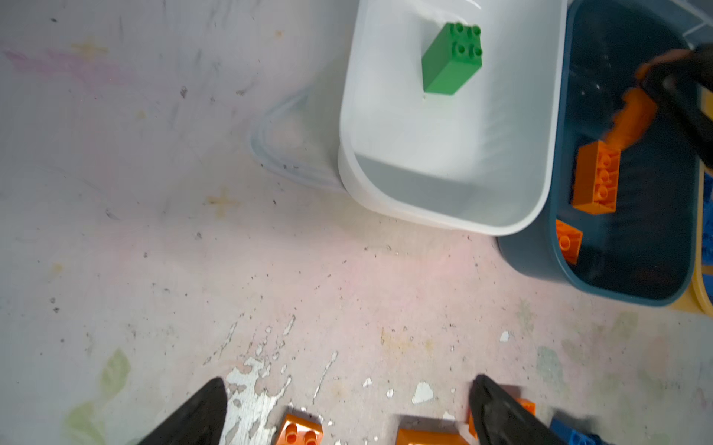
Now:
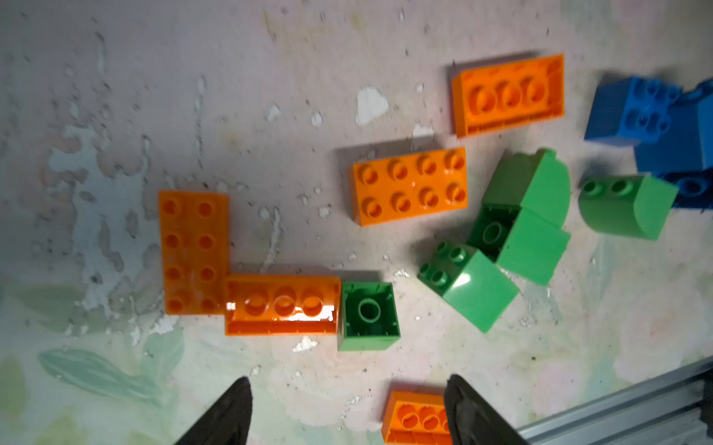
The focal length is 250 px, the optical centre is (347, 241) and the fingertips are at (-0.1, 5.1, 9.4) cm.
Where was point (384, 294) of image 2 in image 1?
out of view
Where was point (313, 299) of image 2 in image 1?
out of view
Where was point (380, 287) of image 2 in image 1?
out of view
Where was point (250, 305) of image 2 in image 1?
out of view
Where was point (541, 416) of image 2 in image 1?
out of view
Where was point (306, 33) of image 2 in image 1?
[400, 344]
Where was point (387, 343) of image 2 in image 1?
out of view
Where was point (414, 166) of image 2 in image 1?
out of view
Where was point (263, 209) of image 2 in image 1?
[338, 441]
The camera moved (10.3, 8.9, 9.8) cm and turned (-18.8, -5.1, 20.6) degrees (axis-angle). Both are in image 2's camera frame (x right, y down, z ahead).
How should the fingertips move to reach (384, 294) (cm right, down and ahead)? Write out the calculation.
Same point in image 1: out of view, so can't triangulate
Depth by eye ≈ 15.2 cm
Right of the camera ≈ 2.3 cm
Down from the camera ≈ 3.0 cm
Offset = (right, down, depth) - fingertips = (2.3, 3.0, 15.2) - (-0.1, 5.1, 9.4) = (2.4, -2.1, 5.8) cm
Between the fingers? no
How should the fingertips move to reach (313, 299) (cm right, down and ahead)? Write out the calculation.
Same point in image 1: out of view, so can't triangulate
Depth by eye ≈ 13.8 cm
Right of the camera ≈ -1.8 cm
Down from the camera ≈ 3.0 cm
Offset = (right, down, depth) - fingertips = (-1.8, 3.0, 13.8) - (-0.1, 5.1, 9.4) = (-1.7, -2.1, 4.4) cm
Between the fingers? no
